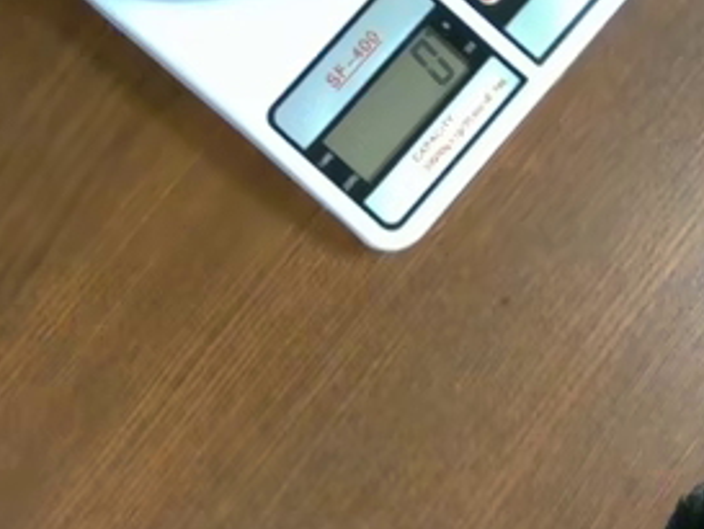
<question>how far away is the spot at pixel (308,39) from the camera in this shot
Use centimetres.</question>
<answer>about 26.7 cm</answer>
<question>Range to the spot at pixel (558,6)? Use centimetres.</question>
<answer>about 28.0 cm</answer>
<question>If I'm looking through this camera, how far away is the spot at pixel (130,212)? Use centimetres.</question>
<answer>about 28.1 cm</answer>
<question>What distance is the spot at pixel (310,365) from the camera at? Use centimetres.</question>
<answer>about 27.9 cm</answer>
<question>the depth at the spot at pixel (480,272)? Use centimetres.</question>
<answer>about 28.5 cm</answer>
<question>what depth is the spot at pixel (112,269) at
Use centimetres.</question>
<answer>about 27.9 cm</answer>
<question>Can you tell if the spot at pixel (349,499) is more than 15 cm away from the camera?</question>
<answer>yes</answer>
